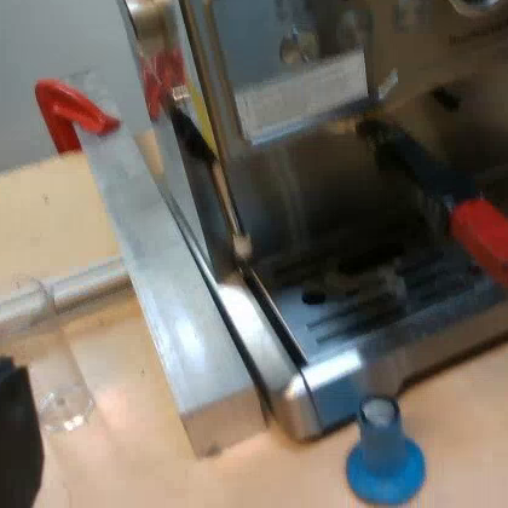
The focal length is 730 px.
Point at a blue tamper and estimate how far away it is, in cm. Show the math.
Location: (384, 465)
Edge pixels: (352, 448), (422, 454)
Size in the image = √((422 - 352)² + (454 - 448)²) = 70 px
Real size ≈ 4.4 cm
Distance = focal length × real size / size in the image = 730 × 4.4 / 70 = 45.9 cm
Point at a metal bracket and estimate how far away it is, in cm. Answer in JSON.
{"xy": [156, 290], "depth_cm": 56.1}
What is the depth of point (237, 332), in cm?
51.6
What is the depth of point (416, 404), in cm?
51.0
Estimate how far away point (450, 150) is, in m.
0.58
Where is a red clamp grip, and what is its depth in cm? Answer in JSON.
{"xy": [67, 108], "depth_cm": 76.3}
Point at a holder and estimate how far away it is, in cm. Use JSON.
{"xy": [429, 174], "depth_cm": 38.7}
